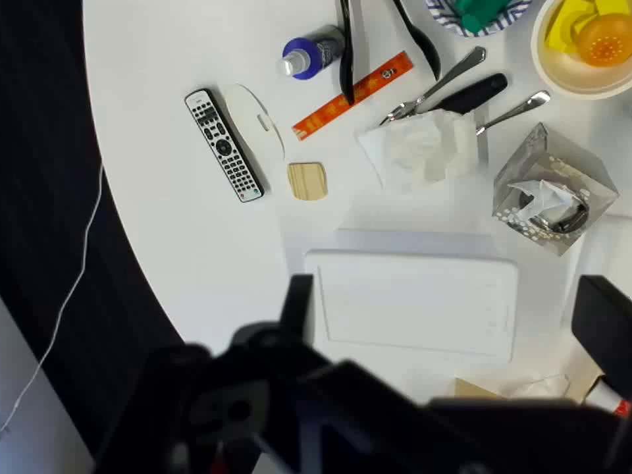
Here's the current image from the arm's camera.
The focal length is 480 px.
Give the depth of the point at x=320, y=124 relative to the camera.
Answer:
30.9in
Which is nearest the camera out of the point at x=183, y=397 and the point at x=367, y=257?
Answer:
the point at x=183, y=397
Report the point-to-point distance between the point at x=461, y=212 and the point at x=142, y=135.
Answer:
23.2in
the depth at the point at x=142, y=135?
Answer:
36.0in
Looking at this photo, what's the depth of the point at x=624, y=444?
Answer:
2.8in
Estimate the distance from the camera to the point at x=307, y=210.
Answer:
34.5in
